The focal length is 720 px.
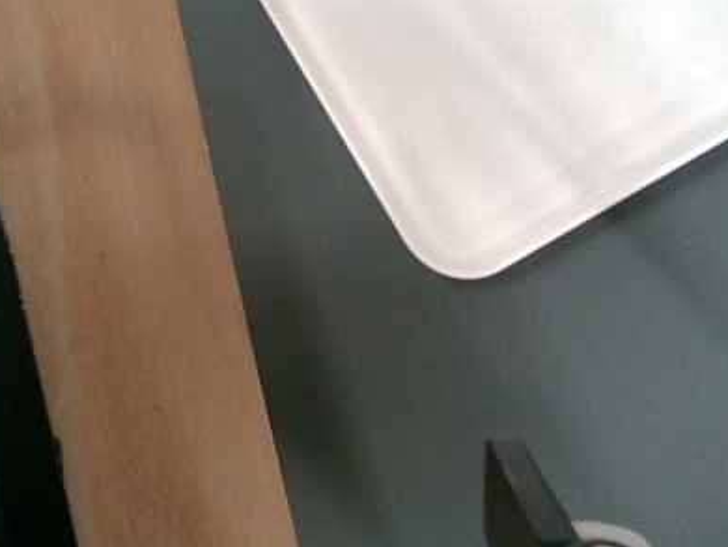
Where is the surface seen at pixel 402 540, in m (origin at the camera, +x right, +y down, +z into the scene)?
(0.020, 0.142, 0.402)

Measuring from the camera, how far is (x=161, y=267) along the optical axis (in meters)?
0.187

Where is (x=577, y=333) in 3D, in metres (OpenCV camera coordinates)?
(0.095, 0.026, 0.334)

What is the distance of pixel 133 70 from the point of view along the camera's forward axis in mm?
189

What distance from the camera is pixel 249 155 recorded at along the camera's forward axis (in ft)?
1.307

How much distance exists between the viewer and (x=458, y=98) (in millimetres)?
334

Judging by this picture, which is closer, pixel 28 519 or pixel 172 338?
pixel 28 519

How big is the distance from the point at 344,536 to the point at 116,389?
0.926ft

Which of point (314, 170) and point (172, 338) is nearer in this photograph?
point (172, 338)

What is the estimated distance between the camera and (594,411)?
13.32 inches

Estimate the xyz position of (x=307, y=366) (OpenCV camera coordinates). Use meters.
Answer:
(-0.032, 0.052, 0.409)

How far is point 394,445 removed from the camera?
0.392 meters

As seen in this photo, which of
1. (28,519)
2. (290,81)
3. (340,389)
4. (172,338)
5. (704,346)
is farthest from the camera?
(340,389)

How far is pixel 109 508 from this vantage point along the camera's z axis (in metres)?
0.164

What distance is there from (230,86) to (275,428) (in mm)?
200

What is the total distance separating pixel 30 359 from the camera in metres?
0.111

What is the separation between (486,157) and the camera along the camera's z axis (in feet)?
1.097

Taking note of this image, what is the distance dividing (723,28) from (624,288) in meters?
0.112

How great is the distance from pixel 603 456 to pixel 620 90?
6.42 inches

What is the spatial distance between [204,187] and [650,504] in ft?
0.822

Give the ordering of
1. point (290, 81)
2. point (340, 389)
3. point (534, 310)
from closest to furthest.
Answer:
point (534, 310)
point (290, 81)
point (340, 389)

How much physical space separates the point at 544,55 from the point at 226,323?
195mm

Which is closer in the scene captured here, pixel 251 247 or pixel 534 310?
pixel 534 310
